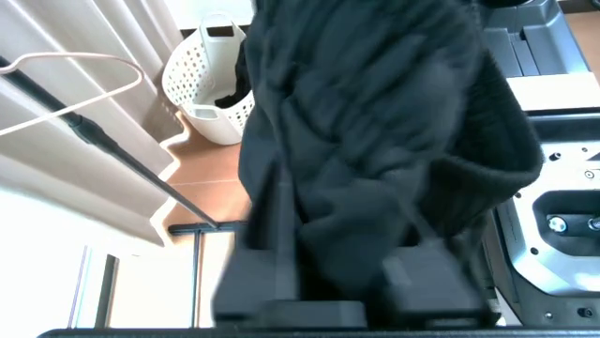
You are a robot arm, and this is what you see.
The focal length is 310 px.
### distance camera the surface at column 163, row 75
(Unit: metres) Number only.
1.20

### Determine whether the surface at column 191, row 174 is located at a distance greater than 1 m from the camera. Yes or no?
yes

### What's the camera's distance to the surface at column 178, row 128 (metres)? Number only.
1.37

